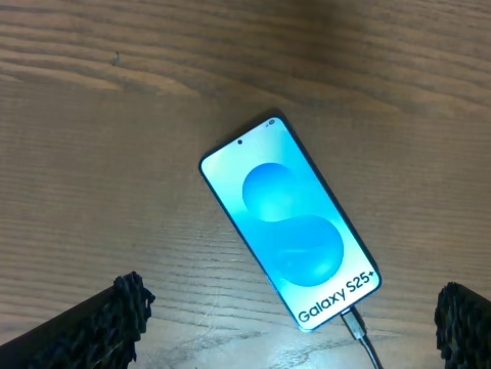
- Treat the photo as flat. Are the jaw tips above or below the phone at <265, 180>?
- below
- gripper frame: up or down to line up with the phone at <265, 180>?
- down
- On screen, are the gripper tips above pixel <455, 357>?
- yes
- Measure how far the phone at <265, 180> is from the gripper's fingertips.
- 6.3 inches
